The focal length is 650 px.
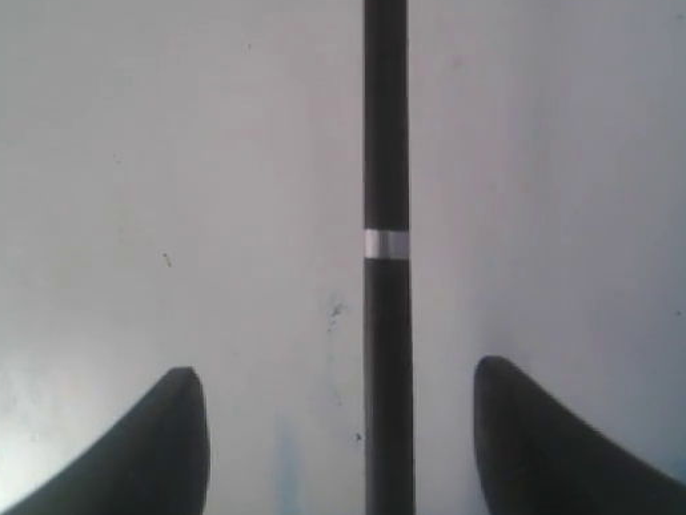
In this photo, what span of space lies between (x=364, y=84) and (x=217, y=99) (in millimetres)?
55

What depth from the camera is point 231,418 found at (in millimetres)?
207

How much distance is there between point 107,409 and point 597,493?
0.20 metres

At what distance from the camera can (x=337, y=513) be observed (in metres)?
0.18

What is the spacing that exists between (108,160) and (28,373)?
0.10m

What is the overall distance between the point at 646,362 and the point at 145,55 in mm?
183

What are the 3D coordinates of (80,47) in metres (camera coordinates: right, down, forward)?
(-0.100, -0.080, 0.247)

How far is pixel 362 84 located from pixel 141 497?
123 mm

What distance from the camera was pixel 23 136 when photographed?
26.9cm

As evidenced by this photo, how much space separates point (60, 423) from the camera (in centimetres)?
25.7

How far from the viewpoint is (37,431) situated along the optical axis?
0.27m

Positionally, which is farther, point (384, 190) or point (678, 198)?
point (384, 190)

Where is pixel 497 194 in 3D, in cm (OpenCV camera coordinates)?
(3.7, -1.5, 15.8)

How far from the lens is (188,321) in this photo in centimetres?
21.7

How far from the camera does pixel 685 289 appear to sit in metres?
0.14

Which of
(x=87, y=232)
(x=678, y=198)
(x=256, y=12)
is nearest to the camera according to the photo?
(x=678, y=198)

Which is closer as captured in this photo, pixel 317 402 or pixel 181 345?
pixel 317 402

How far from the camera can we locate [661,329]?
13.9cm

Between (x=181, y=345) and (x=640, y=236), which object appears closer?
(x=640, y=236)

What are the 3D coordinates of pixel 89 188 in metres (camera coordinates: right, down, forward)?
(-0.095, -0.026, 0.245)

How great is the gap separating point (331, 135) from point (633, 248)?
8.4cm

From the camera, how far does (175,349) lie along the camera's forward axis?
0.22 metres

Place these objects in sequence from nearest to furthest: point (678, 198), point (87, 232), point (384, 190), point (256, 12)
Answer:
point (678, 198), point (384, 190), point (256, 12), point (87, 232)
